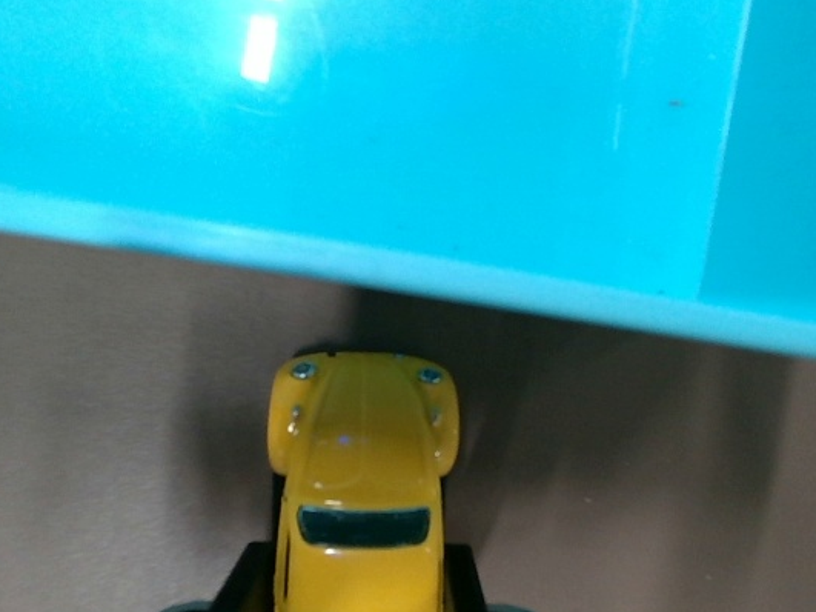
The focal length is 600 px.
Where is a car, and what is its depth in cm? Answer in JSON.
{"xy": [361, 423], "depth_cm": 13.9}
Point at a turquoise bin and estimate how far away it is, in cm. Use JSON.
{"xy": [649, 159], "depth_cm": 16.7}
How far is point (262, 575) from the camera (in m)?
0.142
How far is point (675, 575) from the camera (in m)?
0.177
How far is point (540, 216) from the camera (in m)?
0.165
